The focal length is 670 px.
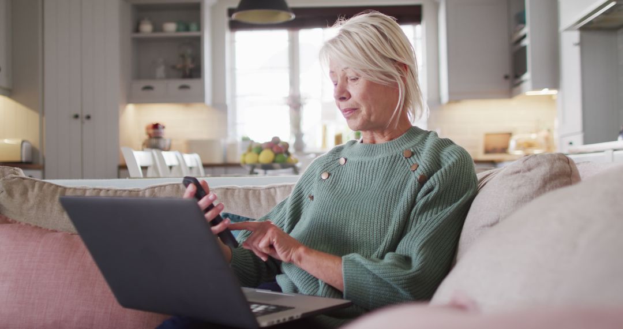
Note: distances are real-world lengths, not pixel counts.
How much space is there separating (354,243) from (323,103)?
5.55 m

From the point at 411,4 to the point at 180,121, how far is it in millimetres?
2614

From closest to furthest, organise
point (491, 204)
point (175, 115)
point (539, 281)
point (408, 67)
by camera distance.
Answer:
point (539, 281), point (491, 204), point (408, 67), point (175, 115)

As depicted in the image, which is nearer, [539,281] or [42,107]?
[539,281]

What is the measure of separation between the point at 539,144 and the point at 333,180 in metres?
4.99

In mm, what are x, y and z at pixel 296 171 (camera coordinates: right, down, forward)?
(-92, 40, 4062)

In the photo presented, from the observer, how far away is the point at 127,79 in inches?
259

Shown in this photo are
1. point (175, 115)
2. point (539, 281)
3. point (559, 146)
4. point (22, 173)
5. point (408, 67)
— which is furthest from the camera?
point (175, 115)

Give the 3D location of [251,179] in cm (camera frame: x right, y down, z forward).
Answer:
(-20, 5, 222)

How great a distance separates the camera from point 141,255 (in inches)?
41.5

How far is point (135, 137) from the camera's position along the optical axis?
22.5 feet

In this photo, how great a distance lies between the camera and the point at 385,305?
1.25 meters

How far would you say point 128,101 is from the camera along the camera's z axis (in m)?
6.58

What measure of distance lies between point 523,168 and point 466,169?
0.41ft

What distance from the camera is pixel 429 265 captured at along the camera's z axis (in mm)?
1254

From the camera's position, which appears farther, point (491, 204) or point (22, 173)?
point (22, 173)

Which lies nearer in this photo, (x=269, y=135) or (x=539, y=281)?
(x=539, y=281)

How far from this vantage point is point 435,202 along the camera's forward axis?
1.34 metres

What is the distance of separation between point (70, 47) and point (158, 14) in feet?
3.23

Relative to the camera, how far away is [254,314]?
1045 mm

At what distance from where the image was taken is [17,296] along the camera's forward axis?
5.22 ft

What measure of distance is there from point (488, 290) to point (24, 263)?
1.32 metres

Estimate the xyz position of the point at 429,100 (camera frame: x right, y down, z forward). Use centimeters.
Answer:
(117, -64, 666)
